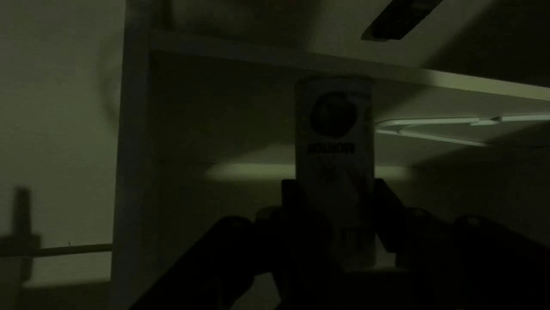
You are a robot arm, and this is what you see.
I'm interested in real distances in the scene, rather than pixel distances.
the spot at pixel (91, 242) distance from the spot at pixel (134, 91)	419 millimetres
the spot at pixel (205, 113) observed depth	284 millimetres
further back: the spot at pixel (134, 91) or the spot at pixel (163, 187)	the spot at pixel (163, 187)
